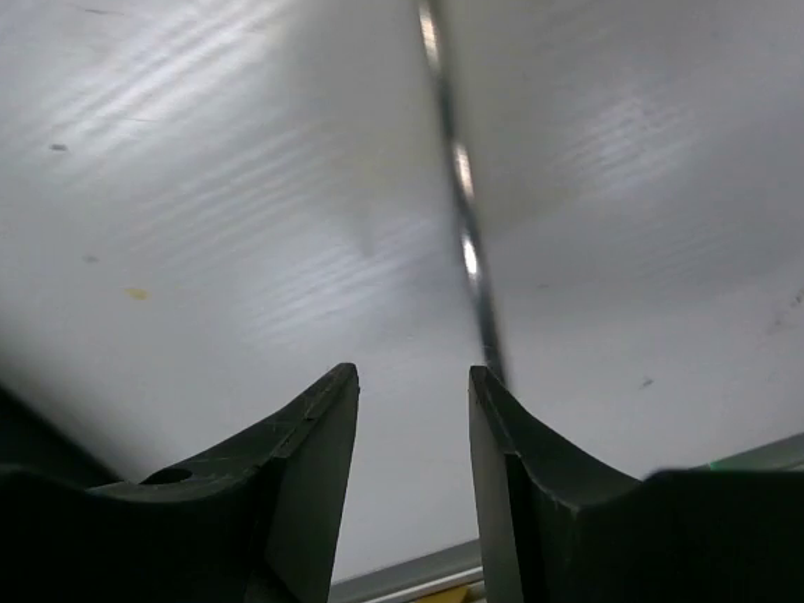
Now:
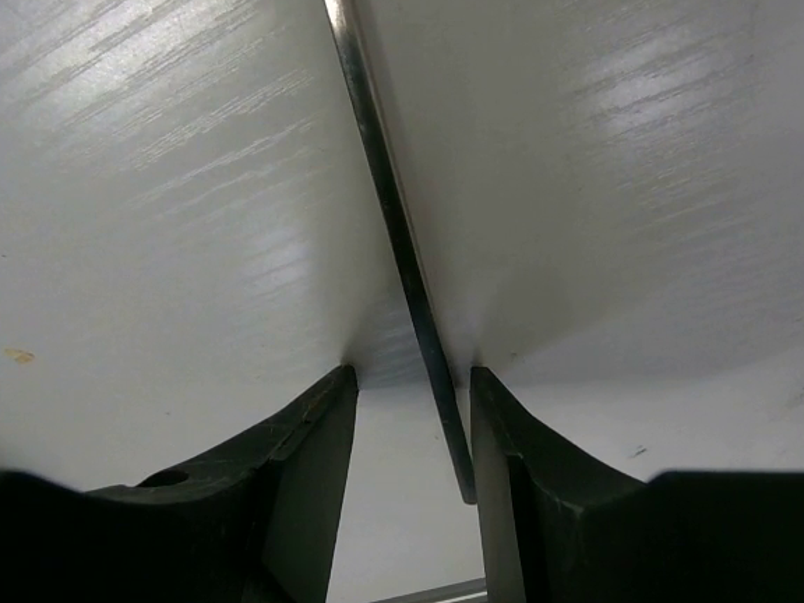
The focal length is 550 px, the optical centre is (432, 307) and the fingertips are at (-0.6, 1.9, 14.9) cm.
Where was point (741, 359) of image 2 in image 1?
[724, 287]
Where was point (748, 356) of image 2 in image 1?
[730, 285]
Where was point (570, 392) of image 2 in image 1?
[581, 321]
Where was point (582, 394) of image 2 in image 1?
[595, 323]
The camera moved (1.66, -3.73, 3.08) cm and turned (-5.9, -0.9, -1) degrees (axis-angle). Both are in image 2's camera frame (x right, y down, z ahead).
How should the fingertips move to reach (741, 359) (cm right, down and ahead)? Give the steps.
Match in image 1: (724, 287)
Lens distortion: small
Corrected for the turn = (724, 287) rotated by (5.9, 0.9, 1) degrees = (739, 235)
Parallax in y = 235 − 359 = -124 px
Pixels from centre = 235 − 307 = -72 px
Depth = (focal length × move down − pixels from centre × move ahead) / parallax = (550 × (-3.73) − (-72) × 3.08) / (-124) = (-2051.5 − (-221.76)) / (-124) = -1829.74 / (-124) = 14.8 cm
Right of the camera = (x − centre x) × depth / focal length = (741 − 432) × 14.8 / 550 = 8.3 cm
Down from the camera = (y − centre y) × depth / focal length = (359 − 307) × 14.8 / 550 = 1.4 cm
From the fingertips = (right, down, depth) − fingertips = (8.3, 1.4, 14.8) − (-0.6, 1.9, 14.9) = (8.9, -0.5, -0.1) cm
Is that point where the fingertips would close? no
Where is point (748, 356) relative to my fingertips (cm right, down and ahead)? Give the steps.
Match in image 1: (730, 285)
Lens distortion: small
Corrected for the turn = (730, 285) rotated by (5.9, 0.9, 1) degrees = (745, 233)
Parallax in y = 233 − 356 = -123 px
Pixels from centre = 233 − 307 = -74 px
Depth = (focal length × move down − pixels from centre × move ahead) / parallax = (550 × (-3.73) − (-74) × 3.08) / (-123) = (-2051.5 − (-227.92)) / (-123) = -1823.58 / (-123) = 14.8 cm
Right of the camera = (x − centre x) × depth / focal length = (748 − 432) × 14.8 / 550 = 8.5 cm
Down from the camera = (y − centre y) × depth / focal length = (356 − 307) × 14.8 / 550 = 1.3 cm
From the fingertips = (right, down, depth) − fingertips = (8.5, 1.3, 14.8) − (-0.6, 1.9, 14.9) = (9.1, -0.6, -0.1) cm
Is that point where the fingertips would close? no
